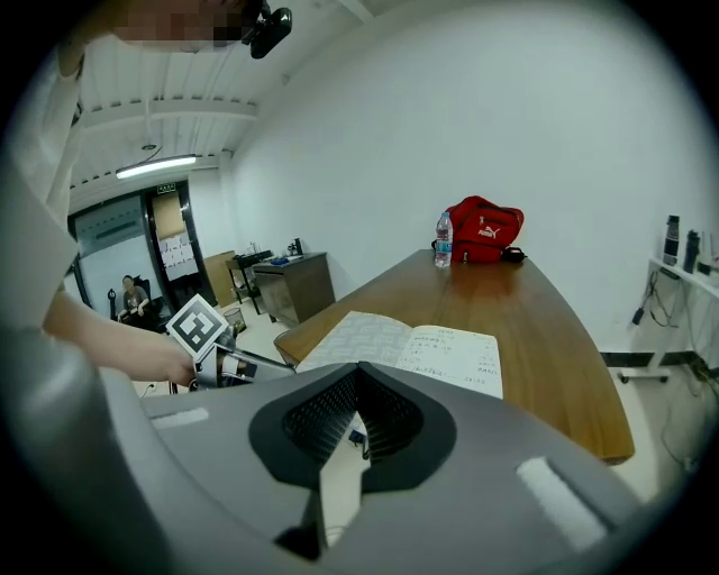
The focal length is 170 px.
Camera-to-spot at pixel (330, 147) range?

114.5 cm.

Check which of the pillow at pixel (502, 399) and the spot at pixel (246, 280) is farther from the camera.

No pillow in view, so I can't say.

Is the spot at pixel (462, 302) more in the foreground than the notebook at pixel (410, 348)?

No.

